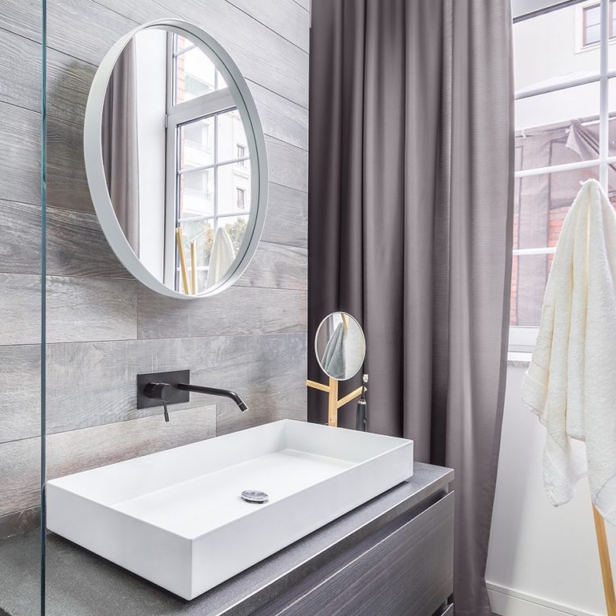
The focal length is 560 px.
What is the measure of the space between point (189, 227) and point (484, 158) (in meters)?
0.98

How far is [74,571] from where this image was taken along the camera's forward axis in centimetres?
81

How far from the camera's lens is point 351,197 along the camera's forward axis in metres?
1.95

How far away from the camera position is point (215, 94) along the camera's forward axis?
4.44ft

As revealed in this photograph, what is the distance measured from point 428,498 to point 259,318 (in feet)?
2.02

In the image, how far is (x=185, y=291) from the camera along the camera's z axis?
4.13ft

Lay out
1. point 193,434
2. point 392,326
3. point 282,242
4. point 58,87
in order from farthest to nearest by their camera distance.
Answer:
point 392,326 → point 282,242 → point 193,434 → point 58,87

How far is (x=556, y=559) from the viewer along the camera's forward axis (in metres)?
1.77

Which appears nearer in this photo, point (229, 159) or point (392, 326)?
point (229, 159)

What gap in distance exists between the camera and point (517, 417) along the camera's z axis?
183 cm

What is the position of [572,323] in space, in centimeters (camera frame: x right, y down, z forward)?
(66, 4, 143)

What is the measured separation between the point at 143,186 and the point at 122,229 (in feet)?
0.41

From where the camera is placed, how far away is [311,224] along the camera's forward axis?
81.9 inches

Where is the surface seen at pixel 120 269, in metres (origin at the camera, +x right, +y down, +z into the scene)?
(-0.39, -0.08, 1.15)

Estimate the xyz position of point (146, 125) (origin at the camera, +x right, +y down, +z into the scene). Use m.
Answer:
(-0.35, -0.39, 1.19)

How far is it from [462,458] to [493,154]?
94cm

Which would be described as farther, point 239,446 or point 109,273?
point 239,446

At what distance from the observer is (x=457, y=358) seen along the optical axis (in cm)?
174

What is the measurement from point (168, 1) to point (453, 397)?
133cm

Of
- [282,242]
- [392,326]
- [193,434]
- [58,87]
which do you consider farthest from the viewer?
[392,326]

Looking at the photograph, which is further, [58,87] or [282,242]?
[282,242]

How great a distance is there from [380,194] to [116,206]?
1.03 m

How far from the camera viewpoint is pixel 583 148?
1.82 meters
